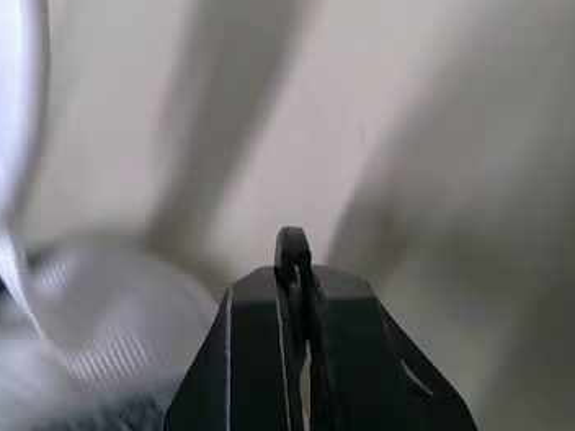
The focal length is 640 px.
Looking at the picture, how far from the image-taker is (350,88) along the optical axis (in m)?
0.134

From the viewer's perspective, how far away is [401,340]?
8.2 centimetres

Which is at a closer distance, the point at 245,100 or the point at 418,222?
the point at 418,222

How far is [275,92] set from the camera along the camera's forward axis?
0.148 metres

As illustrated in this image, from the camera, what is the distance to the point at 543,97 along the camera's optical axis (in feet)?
0.353

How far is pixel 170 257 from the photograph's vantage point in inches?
6.22

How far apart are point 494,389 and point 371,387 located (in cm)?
4.0

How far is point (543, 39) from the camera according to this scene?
0.110 meters

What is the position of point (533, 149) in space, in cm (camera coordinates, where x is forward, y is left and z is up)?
(10.6, -4.0, 1.1)

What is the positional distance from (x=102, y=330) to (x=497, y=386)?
0.072 meters

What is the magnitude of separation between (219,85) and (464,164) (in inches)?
2.82

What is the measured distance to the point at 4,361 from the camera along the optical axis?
4.84 inches

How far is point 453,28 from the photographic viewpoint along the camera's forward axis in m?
0.121

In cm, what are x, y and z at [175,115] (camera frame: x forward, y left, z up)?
(16.9, 3.0, 2.6)

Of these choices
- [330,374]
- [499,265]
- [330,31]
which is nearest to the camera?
[330,374]

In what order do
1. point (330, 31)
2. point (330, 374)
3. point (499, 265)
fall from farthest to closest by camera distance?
point (330, 31) > point (499, 265) > point (330, 374)

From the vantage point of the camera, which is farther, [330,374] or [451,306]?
[451,306]

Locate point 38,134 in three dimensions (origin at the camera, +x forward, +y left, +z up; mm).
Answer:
(106, 42, 14)

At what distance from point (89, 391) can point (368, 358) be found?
62 mm

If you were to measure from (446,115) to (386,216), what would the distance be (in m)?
0.021

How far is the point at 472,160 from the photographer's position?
11.2 centimetres

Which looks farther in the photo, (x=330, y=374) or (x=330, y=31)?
(x=330, y=31)
